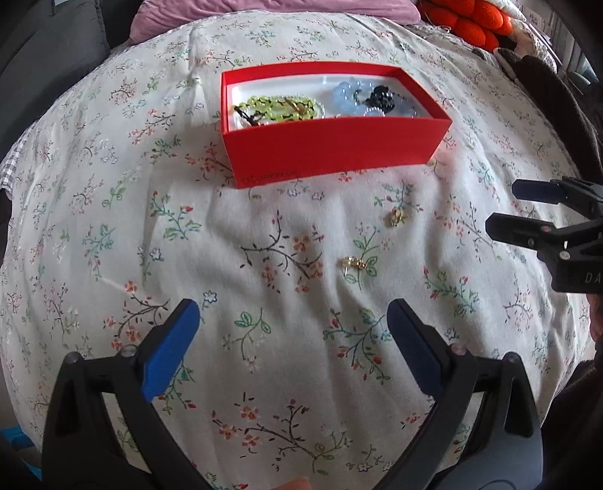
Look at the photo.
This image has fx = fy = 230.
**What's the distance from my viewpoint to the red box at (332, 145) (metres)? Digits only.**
0.149

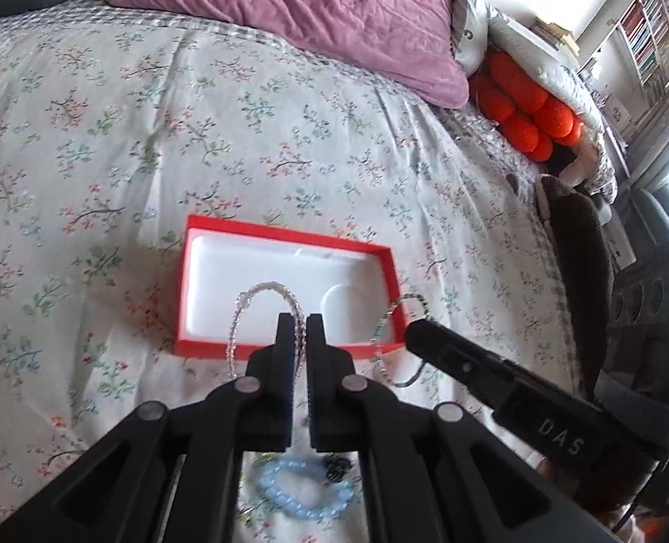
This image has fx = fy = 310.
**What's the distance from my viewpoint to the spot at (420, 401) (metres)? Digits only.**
0.289

